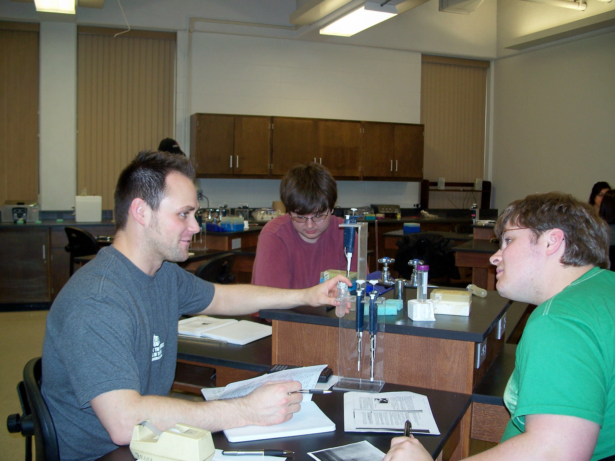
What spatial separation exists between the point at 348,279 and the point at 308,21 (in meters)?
5.03

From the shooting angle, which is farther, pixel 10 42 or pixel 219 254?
pixel 10 42

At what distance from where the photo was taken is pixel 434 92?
25.5 ft

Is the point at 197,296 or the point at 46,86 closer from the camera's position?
the point at 197,296

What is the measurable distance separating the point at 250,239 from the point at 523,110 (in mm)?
4694

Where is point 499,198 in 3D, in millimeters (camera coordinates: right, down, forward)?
(2988, -499, 8117)

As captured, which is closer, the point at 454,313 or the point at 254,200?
the point at 454,313

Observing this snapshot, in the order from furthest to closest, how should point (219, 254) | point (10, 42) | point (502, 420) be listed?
1. point (10, 42)
2. point (219, 254)
3. point (502, 420)

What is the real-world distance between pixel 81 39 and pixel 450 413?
627cm

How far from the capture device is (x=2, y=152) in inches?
233

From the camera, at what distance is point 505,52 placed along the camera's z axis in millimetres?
7832

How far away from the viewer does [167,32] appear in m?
6.49

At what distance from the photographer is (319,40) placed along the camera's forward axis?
22.9 ft

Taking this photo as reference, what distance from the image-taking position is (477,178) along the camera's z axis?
819cm

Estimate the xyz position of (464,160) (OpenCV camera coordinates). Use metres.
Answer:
(2.43, -1.08, 8.06)

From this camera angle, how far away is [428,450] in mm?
1203

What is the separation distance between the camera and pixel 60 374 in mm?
1327

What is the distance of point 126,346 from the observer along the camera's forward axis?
1238mm

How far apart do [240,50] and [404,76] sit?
238cm

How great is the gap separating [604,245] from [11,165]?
248 inches

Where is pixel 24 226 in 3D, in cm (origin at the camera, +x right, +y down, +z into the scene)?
(-289, -4, 534)

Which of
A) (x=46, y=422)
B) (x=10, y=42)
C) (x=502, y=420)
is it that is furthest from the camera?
(x=10, y=42)

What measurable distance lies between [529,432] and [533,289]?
1.18 ft
